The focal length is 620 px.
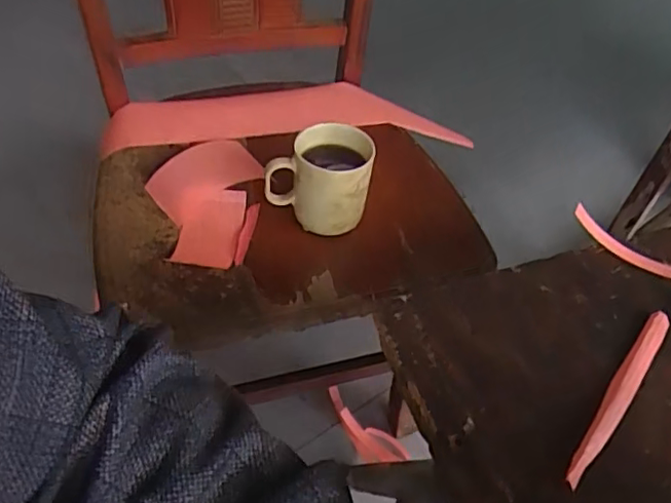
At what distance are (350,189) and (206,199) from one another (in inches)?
7.43

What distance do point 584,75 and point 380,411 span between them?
78.7cm

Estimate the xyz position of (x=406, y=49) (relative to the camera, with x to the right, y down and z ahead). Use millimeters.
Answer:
(108, -308, 948)

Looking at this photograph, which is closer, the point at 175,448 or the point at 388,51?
the point at 175,448

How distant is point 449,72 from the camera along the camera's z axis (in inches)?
42.30

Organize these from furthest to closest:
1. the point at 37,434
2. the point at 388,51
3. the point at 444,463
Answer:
1. the point at 388,51
2. the point at 444,463
3. the point at 37,434

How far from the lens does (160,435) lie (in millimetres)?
290

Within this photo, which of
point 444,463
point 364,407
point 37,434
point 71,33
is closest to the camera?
point 37,434

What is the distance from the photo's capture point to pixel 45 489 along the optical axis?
0.921 feet

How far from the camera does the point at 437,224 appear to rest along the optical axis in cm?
76.5

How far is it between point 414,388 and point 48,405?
0.698 feet

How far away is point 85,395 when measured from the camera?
284 mm

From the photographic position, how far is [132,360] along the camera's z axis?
0.297 metres

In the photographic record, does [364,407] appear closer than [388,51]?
No

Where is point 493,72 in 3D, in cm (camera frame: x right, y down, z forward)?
(29.1, -33.0, 114.6)

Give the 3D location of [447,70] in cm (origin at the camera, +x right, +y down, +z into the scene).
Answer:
(19.2, -31.2, 106.9)

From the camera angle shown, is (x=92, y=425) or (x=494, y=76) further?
(x=494, y=76)

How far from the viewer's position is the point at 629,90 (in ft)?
4.411

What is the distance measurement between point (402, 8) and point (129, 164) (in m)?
0.416

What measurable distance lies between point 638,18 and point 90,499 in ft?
4.179

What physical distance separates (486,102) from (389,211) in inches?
22.64

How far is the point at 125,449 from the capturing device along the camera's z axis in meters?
0.284

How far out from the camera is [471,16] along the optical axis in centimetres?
96.2
